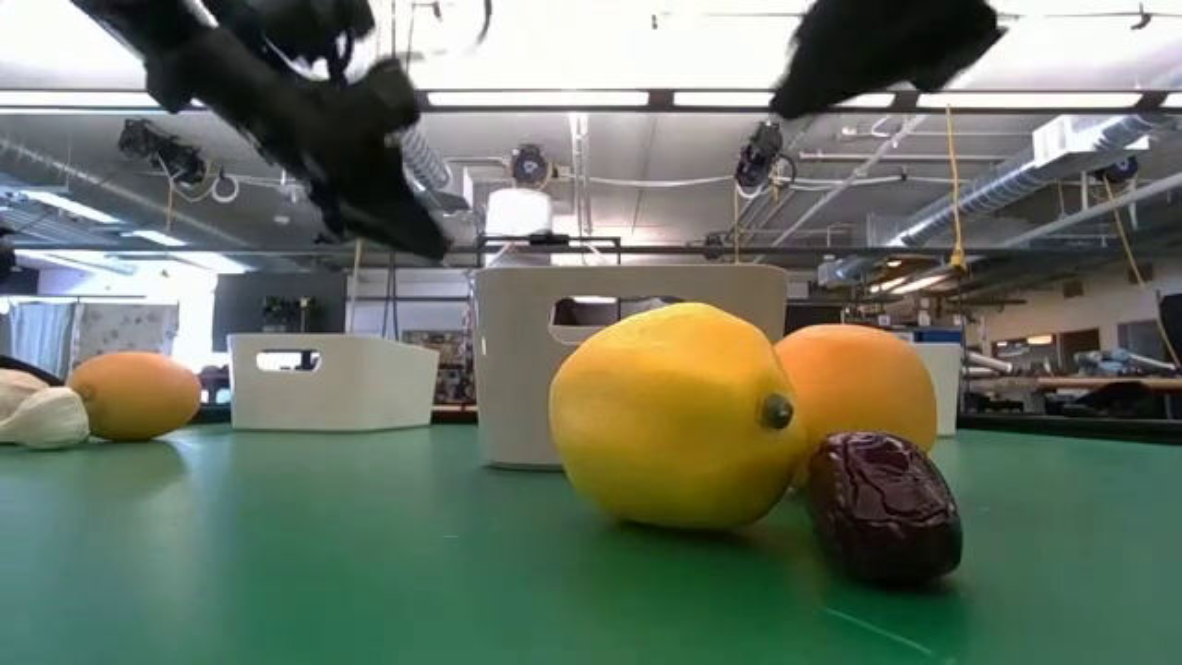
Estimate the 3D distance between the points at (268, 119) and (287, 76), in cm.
3.4
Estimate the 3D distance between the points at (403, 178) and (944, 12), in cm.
32.7
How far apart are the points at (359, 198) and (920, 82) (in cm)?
32.6
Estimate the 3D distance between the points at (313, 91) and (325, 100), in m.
0.088
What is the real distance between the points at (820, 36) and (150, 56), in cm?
46.7
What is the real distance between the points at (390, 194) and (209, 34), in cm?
15.1
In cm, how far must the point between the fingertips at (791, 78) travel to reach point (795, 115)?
1.8
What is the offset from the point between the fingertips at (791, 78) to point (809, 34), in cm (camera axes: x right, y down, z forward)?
-0.3, -0.2, -2.1
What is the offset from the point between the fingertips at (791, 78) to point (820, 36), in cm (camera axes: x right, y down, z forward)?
0.0, -0.1, -2.2
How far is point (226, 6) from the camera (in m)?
0.413
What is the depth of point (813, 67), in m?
0.183
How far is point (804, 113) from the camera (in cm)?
18.6
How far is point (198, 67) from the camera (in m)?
0.393
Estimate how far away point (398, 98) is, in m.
0.429
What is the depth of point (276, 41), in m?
0.415
